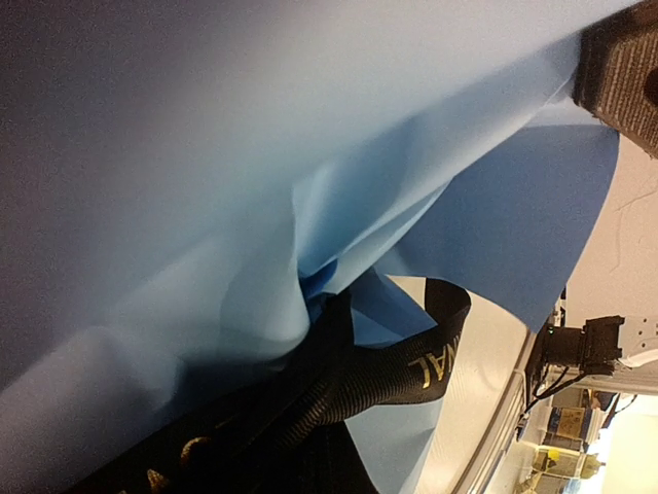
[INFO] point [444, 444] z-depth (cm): 24.2
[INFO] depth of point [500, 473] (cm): 38.3
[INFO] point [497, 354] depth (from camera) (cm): 32.6
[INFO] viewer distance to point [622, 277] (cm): 48.1
